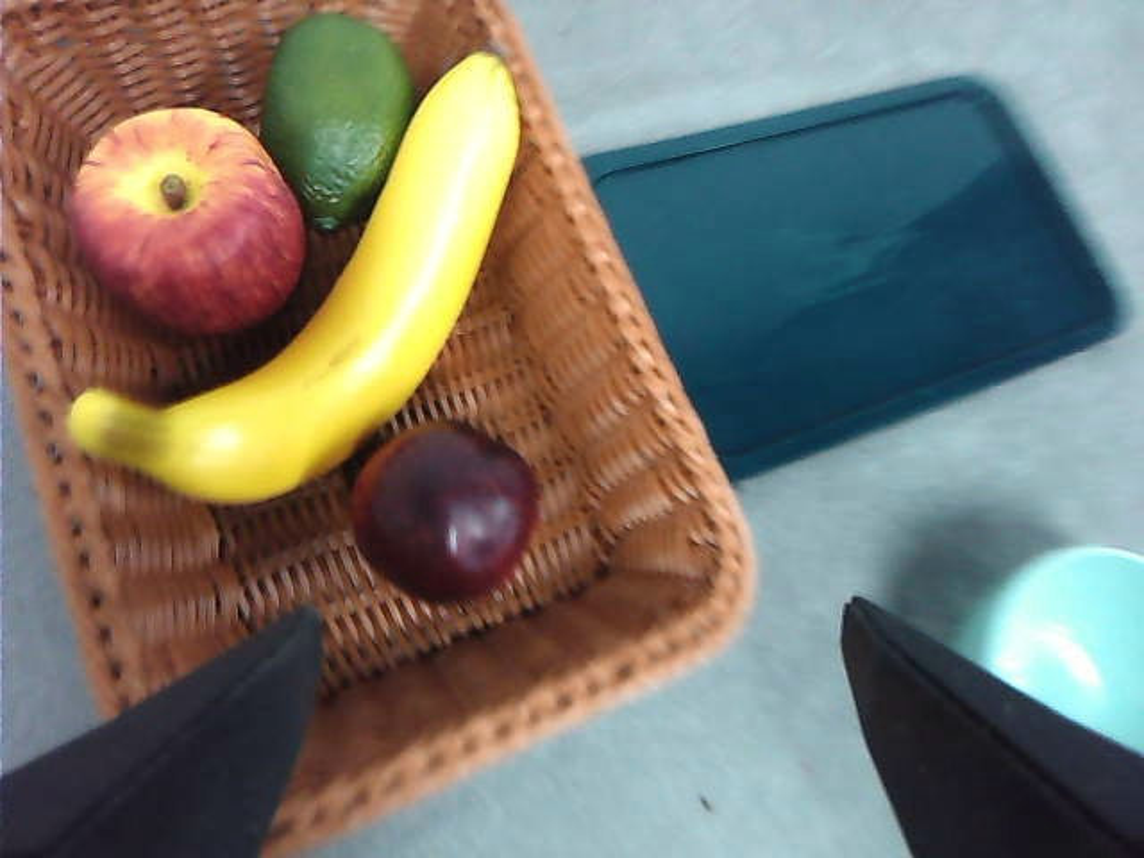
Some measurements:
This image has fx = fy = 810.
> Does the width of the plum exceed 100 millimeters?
No
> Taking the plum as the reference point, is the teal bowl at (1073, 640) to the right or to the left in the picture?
right
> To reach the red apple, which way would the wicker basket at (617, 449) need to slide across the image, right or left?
left
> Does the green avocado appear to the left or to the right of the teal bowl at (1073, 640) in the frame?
left
